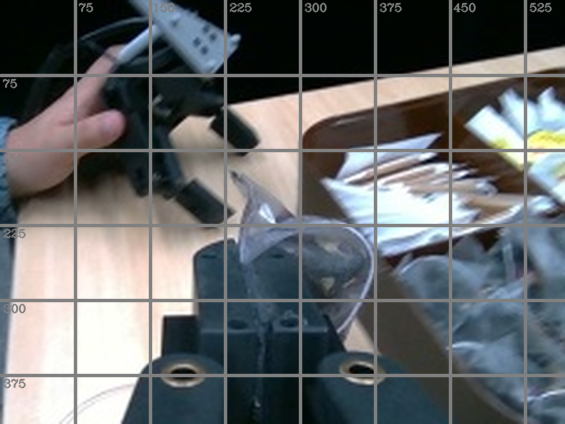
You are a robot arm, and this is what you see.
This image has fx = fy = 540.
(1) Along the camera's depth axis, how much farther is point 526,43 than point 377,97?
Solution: 864 mm
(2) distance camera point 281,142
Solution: 482 mm
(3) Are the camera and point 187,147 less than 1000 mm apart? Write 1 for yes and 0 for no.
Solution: 1
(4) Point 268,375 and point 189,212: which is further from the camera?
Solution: Point 189,212
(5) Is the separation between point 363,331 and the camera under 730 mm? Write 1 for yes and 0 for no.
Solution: 1
